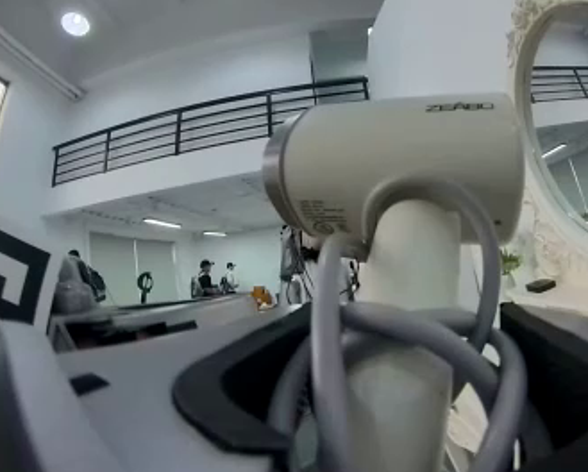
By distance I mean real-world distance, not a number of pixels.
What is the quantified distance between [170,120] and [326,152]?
5262 millimetres

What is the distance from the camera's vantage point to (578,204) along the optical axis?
1.321ft

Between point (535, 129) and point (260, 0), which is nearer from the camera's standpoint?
point (535, 129)

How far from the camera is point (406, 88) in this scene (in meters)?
1.668

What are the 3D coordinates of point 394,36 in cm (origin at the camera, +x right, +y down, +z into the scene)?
(69.8, -162.4, 171.9)

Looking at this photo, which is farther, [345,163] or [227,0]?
[227,0]

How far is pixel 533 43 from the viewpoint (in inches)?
14.55

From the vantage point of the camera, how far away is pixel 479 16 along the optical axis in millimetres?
555

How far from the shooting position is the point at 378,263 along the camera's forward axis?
0.335 ft

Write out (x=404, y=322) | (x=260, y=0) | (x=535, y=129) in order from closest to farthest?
(x=404, y=322), (x=535, y=129), (x=260, y=0)

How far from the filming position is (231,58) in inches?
174.39

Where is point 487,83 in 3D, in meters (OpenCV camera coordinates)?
(0.614, -0.509, 0.639)

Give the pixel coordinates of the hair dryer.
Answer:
(395, 174)

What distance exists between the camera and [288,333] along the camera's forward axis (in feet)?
0.309

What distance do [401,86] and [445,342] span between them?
2.264 m

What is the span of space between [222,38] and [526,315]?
5.578 meters

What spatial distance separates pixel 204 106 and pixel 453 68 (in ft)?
14.217

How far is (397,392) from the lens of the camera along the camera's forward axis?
0.082 m
